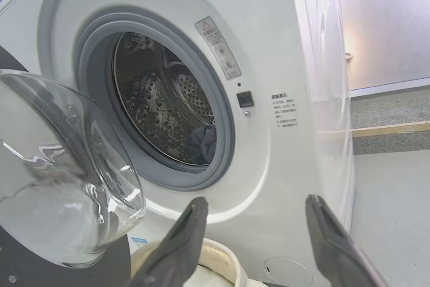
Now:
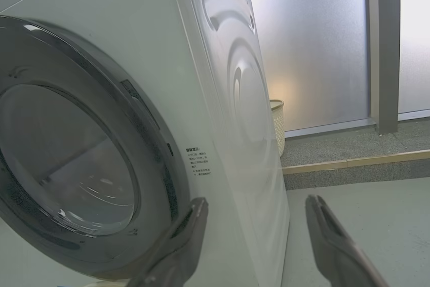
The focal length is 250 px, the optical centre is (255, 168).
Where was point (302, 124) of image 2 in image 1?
[370, 82]
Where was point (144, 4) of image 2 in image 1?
out of view
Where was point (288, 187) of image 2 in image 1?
[354, 152]
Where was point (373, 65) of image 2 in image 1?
out of view
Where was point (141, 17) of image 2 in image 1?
out of view
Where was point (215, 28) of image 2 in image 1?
out of view
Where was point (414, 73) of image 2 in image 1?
out of view
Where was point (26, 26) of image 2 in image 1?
out of view
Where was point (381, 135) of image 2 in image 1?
out of view
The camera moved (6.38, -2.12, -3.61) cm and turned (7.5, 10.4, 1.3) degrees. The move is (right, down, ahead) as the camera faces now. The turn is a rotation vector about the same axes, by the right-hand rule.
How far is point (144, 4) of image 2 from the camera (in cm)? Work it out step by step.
In image 1: out of view, so can't triangulate
Estimated depth ≈ 31.4 cm
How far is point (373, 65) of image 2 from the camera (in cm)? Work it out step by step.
In image 1: out of view, so can't triangulate
Estimated depth ≈ 115.4 cm
